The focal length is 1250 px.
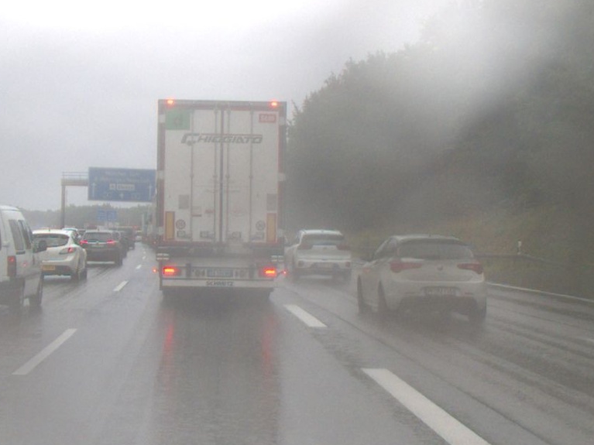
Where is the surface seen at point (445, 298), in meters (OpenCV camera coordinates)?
(2.37, 1.15, 20.11)

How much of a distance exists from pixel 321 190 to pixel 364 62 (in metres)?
2.57

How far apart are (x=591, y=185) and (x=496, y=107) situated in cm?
1918

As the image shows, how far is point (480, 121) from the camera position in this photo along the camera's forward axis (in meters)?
79.5

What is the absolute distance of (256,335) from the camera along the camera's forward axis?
82.1 ft

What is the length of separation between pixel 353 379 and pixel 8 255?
7.48 metres

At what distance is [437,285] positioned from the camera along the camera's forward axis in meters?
20.1

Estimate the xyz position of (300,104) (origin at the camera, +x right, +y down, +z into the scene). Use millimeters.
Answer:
(61, -2257, 25074)

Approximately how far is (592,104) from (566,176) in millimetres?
3355

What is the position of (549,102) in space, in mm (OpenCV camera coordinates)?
(13891, -6326, 69767)

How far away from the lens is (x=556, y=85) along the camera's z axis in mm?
68602

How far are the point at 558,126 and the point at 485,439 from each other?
4954 cm

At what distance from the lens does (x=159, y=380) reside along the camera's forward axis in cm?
2483

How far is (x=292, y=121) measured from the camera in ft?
82.1

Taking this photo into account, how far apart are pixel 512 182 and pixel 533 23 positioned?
10.4 meters

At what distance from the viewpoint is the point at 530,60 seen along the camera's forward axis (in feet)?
230

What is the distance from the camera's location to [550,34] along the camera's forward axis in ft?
204

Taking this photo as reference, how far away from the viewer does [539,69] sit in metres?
69.0
